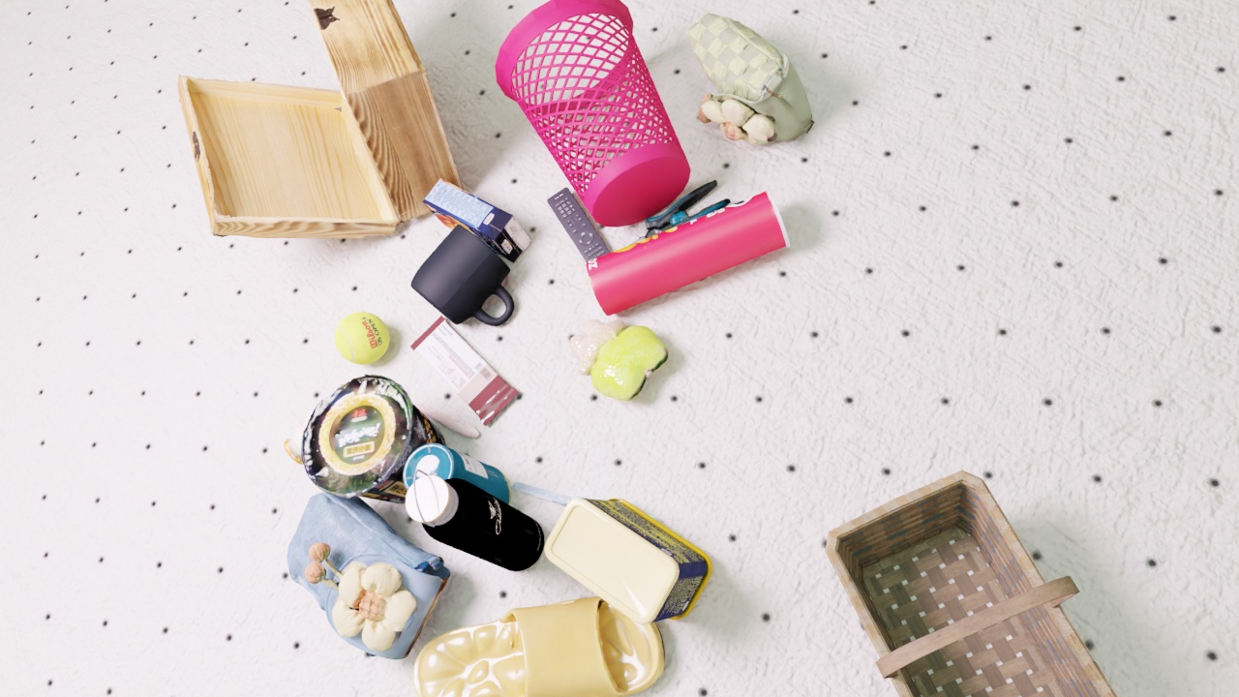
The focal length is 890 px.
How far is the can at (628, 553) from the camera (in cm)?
86.1
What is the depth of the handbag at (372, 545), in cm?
94.1
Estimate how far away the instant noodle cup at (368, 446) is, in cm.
99.7
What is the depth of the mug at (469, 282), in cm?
107.3
